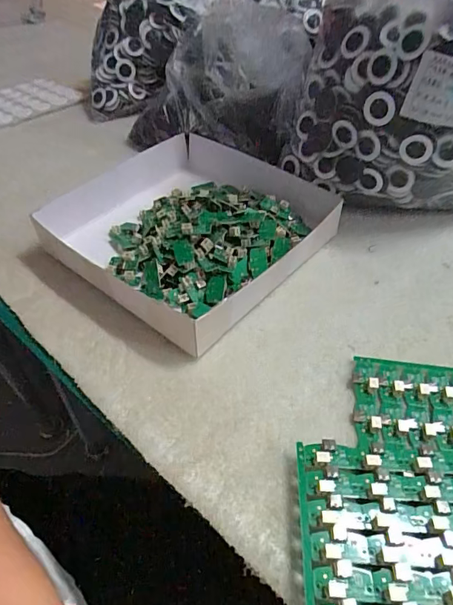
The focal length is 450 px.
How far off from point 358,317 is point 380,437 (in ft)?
0.366

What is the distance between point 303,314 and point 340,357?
0.172ft

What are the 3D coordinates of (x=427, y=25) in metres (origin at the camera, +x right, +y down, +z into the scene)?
(0.152, -0.209, 0.339)

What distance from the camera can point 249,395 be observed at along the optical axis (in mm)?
319

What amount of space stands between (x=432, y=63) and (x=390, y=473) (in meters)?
0.297

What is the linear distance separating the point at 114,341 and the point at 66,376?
0.044 meters

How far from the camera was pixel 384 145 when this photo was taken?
397 millimetres

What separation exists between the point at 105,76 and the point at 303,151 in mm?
319

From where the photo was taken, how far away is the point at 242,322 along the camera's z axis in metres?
0.365

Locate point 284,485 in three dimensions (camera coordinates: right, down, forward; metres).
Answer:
(0.036, 0.112, 0.276)

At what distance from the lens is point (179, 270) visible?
1.248 ft

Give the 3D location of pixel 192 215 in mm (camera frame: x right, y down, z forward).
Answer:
(-30, -79, 407)

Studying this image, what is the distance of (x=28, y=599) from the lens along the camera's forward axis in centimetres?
25.5

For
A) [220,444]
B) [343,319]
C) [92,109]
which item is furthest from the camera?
[92,109]

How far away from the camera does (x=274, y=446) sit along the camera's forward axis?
0.294m

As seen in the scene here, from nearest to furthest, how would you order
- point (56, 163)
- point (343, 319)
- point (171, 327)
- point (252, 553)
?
point (252, 553) < point (171, 327) < point (343, 319) < point (56, 163)

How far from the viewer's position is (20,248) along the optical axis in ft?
1.378

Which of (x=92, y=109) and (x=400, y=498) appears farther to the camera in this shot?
(x=92, y=109)

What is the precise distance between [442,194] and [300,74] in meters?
0.190

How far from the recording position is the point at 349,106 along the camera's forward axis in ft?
1.317

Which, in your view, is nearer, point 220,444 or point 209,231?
point 220,444

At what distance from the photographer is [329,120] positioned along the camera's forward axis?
42.0 cm

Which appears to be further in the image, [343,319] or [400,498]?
[343,319]
